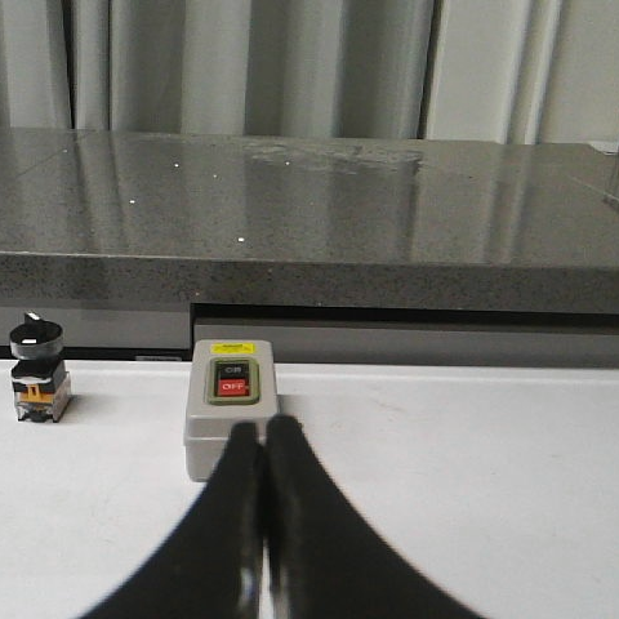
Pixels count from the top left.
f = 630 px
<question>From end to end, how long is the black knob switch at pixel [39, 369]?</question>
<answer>7.7 cm</answer>
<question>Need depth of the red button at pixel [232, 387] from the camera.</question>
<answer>40.6 cm</answer>
